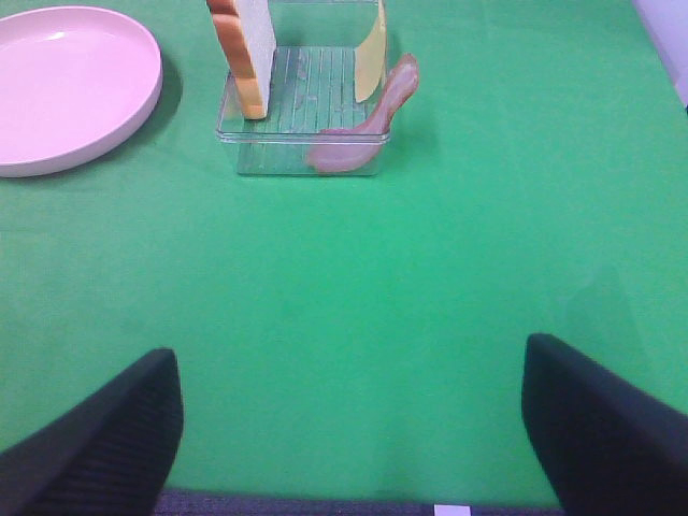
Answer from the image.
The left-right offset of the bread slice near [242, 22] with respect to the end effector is 6.8 cm to the left.
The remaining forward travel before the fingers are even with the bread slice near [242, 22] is 33.1 cm.
